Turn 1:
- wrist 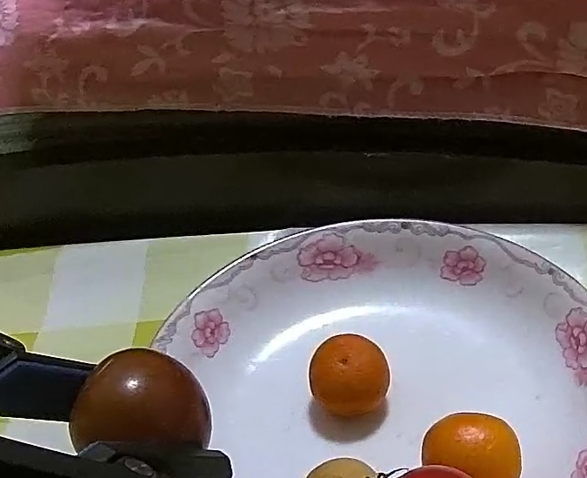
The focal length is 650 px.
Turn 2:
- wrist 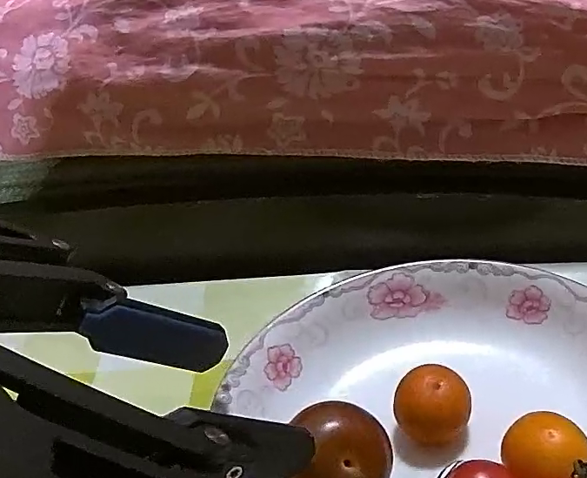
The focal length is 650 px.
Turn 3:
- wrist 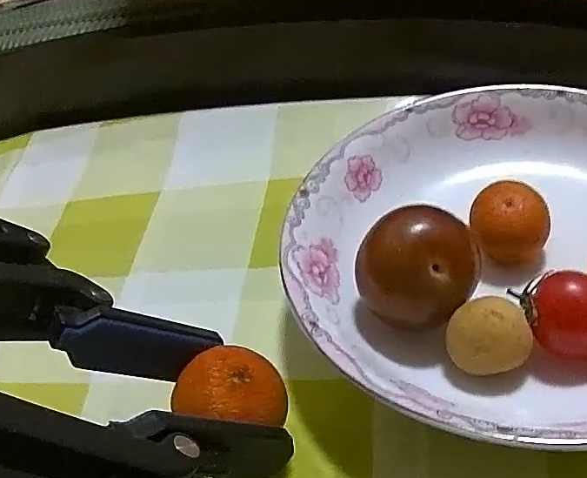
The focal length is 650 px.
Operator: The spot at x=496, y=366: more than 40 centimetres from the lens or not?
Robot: no
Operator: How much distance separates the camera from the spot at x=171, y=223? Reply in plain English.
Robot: Close to 30.2 centimetres.
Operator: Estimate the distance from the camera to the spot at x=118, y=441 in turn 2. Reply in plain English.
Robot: 13.6 centimetres, roughly.
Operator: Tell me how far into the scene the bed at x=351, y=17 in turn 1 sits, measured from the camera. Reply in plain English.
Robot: It's about 30.0 centimetres away.
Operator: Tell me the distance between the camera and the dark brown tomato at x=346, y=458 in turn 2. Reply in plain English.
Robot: It's roughly 20.1 centimetres from the lens.
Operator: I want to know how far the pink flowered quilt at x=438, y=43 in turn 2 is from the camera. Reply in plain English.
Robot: 30.5 centimetres, roughly.
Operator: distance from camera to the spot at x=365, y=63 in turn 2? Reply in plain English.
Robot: That's 31.5 centimetres.
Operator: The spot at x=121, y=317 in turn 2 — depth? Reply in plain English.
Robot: About 19.5 centimetres.
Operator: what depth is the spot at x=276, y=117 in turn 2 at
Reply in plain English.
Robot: The spot at x=276, y=117 in turn 2 sits about 33.6 centimetres away.
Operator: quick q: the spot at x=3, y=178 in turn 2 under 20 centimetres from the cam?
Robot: no
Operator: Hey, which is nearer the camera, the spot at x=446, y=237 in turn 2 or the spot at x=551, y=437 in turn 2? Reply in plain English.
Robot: That would be the spot at x=551, y=437 in turn 2.
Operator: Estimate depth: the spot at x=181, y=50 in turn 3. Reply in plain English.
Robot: The spot at x=181, y=50 in turn 3 sits about 35.2 centimetres away.
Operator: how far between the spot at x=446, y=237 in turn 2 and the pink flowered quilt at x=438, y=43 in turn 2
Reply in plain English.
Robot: It comes to 10.2 centimetres.
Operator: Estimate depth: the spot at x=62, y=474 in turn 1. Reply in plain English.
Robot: I'd say 11.7 centimetres.
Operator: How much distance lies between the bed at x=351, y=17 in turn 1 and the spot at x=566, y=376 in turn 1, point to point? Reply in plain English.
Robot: My estimate is 19.3 centimetres.
